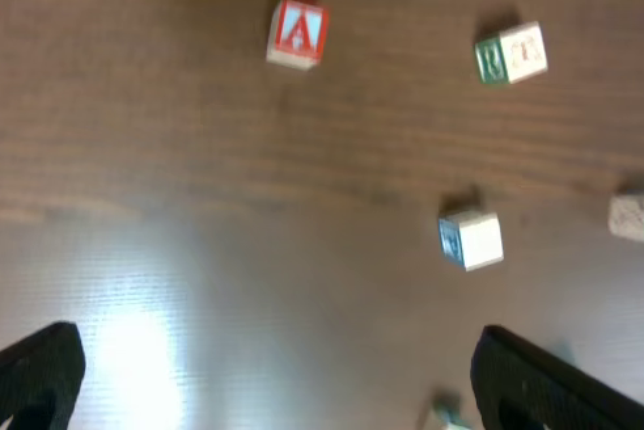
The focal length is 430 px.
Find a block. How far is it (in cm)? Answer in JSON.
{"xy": [301, 19], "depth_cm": 25.2}
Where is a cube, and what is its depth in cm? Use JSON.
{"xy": [511, 55], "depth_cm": 27.9}
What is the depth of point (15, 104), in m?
0.259
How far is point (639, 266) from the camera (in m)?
0.363
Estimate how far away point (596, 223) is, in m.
0.348
